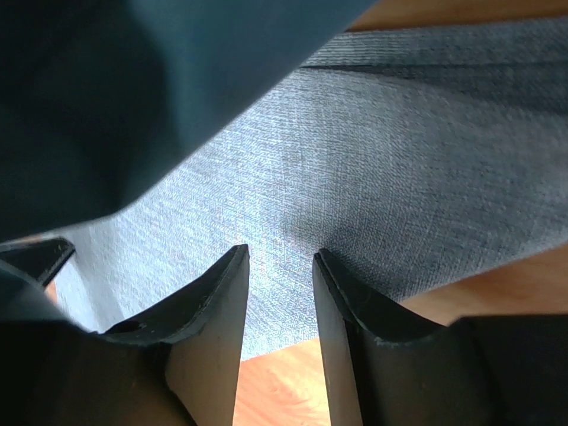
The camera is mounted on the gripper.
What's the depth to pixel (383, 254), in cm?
About 13.2 cm
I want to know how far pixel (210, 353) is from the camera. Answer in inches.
About 2.8 in
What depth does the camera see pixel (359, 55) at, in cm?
About 11.4 cm
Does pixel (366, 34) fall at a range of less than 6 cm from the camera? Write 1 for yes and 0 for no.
0
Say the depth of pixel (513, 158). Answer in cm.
About 9.5 cm
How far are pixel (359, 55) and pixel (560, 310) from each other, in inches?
About 3.6 in
